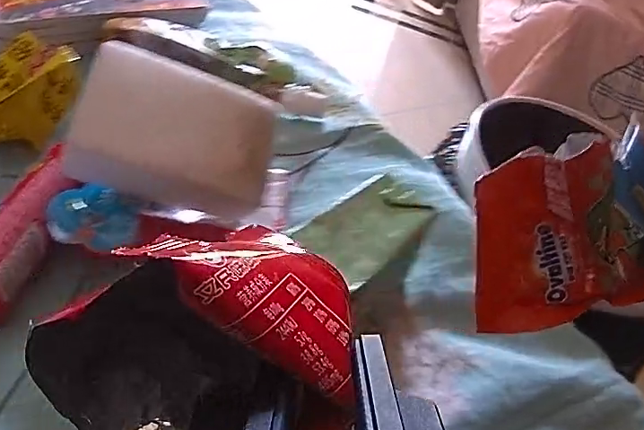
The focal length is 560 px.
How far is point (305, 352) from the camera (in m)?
0.100
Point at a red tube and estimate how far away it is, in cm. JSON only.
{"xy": [8, 251], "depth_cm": 18.3}
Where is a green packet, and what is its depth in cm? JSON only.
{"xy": [371, 233], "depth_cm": 22.0}
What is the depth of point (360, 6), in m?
1.905
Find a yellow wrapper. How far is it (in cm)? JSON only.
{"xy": [26, 85], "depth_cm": 23.1}
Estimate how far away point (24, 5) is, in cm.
30.5
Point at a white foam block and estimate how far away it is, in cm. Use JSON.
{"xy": [174, 135], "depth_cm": 19.7}
